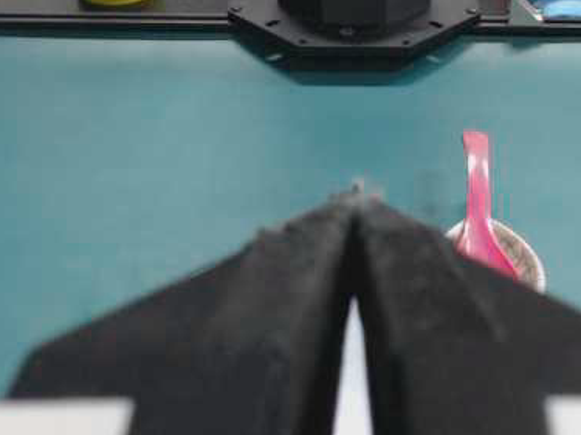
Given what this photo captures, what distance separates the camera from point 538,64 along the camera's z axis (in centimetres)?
83.7

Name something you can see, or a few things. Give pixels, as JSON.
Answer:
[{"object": "spoon", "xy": [476, 211]}]

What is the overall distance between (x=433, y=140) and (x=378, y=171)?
6.2 cm

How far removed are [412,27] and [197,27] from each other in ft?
0.642

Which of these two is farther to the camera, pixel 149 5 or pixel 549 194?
pixel 149 5

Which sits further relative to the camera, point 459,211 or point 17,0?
point 17,0

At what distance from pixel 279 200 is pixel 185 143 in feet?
0.344

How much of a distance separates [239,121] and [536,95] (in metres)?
0.242

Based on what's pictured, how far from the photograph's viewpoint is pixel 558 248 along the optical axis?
0.617 meters

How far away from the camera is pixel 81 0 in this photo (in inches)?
37.75

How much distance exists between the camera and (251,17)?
0.869 meters

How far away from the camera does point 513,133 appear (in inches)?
29.02

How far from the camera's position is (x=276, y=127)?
2.461 ft

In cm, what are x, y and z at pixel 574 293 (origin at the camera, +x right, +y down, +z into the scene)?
(16.9, 4.5, 58.1)

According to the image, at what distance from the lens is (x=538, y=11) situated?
910mm

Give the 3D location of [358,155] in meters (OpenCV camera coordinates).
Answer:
(0.050, -0.045, 0.715)

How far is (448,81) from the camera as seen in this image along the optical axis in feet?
2.664
